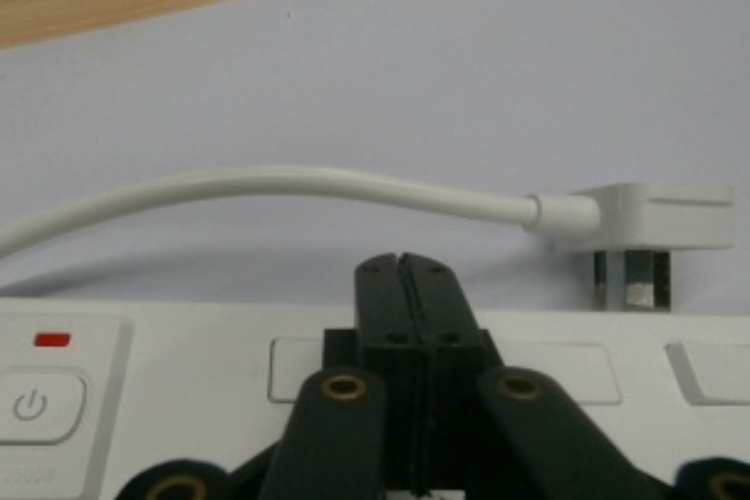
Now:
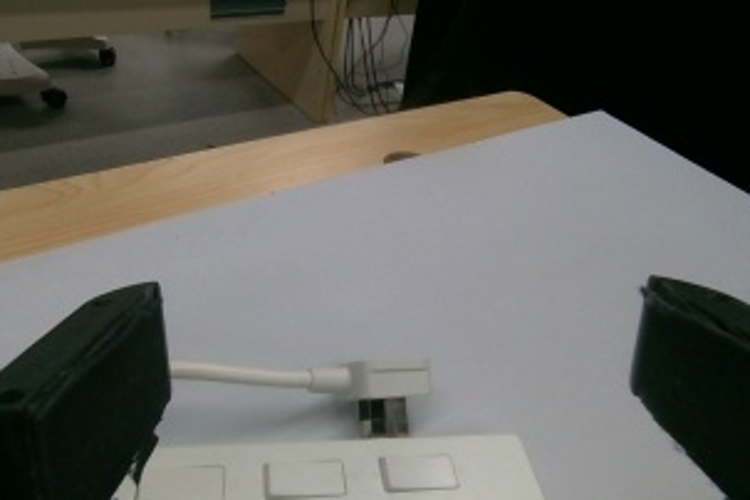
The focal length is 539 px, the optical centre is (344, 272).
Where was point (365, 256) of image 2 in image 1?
[560, 50]
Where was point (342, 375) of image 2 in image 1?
[587, 207]
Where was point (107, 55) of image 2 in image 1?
out of view
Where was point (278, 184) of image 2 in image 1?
out of view
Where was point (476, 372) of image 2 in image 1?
out of view
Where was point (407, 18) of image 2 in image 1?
out of view
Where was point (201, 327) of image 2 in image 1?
[335, 138]
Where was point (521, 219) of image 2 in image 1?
out of view
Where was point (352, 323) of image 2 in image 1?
[555, 142]
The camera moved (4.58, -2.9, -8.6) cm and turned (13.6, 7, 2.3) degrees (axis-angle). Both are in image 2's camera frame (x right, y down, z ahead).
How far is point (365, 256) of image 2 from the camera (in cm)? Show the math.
In image 1: (560, 50)
Lens distortion: small
With the camera's turn undone = (560, 50) rotated by (-13.6, -7, -2.3) degrees = (470, 188)
Disparity in x = 470 - 365 = 105 px
Pixels from centre = 470 - 344 = 126 px
Depth = (focal length · move right - pixels from centre · move ahead) / disparity = (539 · 4.58 - 126 · (-8.6)) / 105 = (2468.62 - (-1083.6)) / 105 = 3552.22 / 105 = 33.8 cm
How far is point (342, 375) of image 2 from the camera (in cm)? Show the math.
In image 1: (587, 207)
Lens distortion: small
With the camera's turn undone = (587, 207) rotated by (-13.6, -7, -2.3) degrees = (511, 328)
Disparity in x = 511 - 342 = 169 px
Pixels from centre = 511 - 344 = 167 px
Depth = (focal length · move right - pixels from centre · move ahead) / disparity = (539 · 4.58 - 167 · (-8.6)) / 169 = (2468.62 - (-1436.2)) / 169 = 3904.82 / 169 = 23.1 cm
